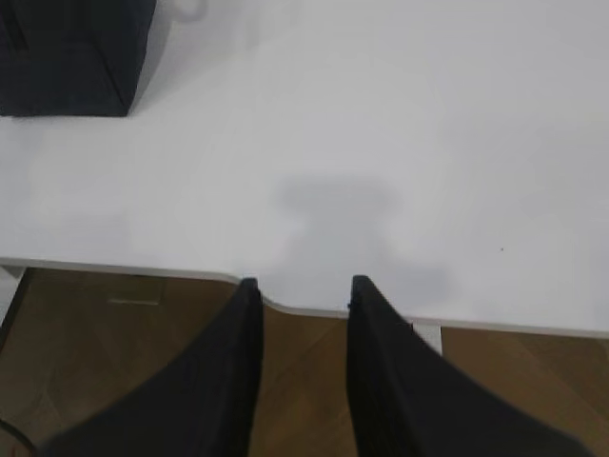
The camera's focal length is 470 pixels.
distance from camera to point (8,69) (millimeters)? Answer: About 374 mm.
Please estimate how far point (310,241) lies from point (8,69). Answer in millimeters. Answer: About 278 mm.
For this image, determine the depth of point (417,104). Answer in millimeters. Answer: About 472 mm.
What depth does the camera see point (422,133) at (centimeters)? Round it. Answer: About 45 cm.
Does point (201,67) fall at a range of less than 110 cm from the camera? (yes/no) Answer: Yes.
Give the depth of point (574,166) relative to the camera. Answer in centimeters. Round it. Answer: About 43 cm.
